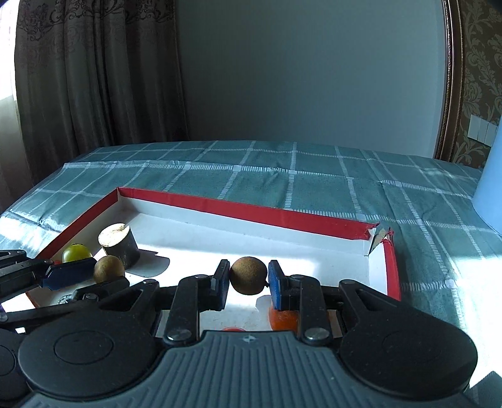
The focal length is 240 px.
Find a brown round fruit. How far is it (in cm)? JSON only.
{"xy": [249, 275], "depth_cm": 12.9}
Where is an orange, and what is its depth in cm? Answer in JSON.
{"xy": [282, 318], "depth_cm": 12.6}
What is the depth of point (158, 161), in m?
0.415
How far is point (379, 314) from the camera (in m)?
0.059
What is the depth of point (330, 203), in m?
0.293
